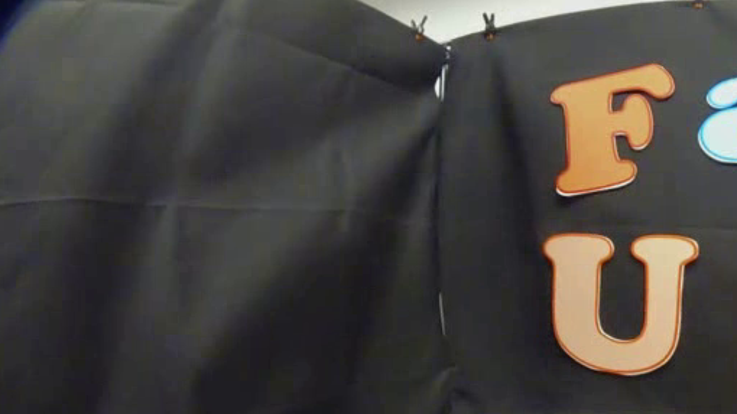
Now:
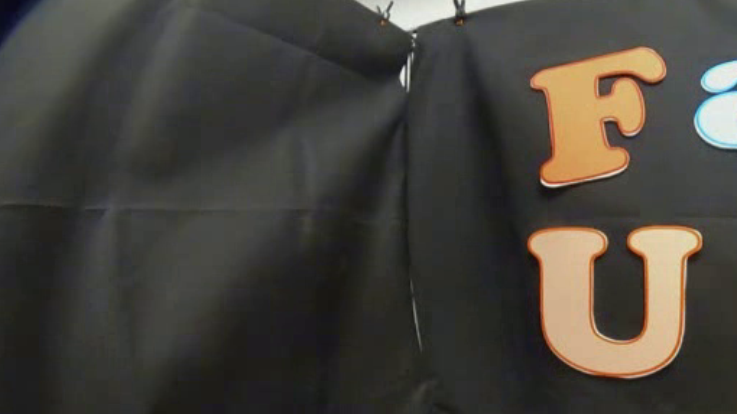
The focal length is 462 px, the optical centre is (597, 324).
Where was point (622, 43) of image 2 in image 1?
[635, 60]
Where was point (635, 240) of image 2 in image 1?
[638, 247]
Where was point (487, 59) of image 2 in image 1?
[514, 73]
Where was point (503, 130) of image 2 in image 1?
[526, 141]
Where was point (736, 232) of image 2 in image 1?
[733, 243]
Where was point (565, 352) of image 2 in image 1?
[573, 348]
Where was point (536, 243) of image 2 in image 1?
[551, 247]
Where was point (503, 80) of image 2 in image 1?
[527, 93]
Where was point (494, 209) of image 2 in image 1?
[516, 215]
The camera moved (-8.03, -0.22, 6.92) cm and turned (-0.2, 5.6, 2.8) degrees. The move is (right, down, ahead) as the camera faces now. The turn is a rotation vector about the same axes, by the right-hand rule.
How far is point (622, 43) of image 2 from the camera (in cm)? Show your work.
Same point in image 1: (635, 60)
Lens distortion: too large to triangulate
Estimated depth ~ 78.9 cm
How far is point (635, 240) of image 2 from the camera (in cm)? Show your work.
Same point in image 1: (638, 247)
Lens distortion: too large to triangulate
Estimated depth ~ 79.2 cm
